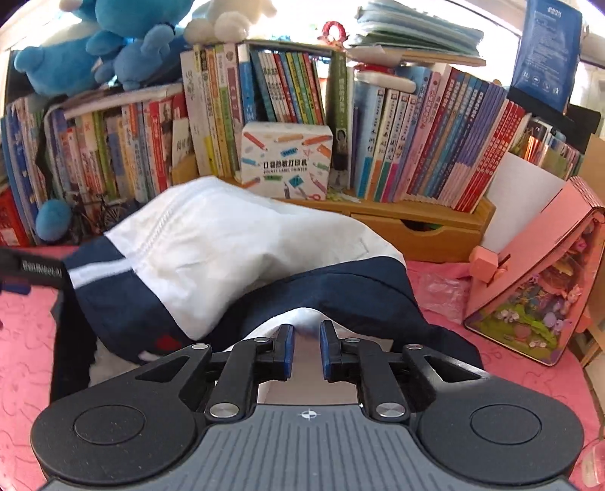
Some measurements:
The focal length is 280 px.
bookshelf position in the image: (416, 223)
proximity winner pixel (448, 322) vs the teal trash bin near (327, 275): no teal trash bin visible
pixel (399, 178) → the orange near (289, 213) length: no orange in view
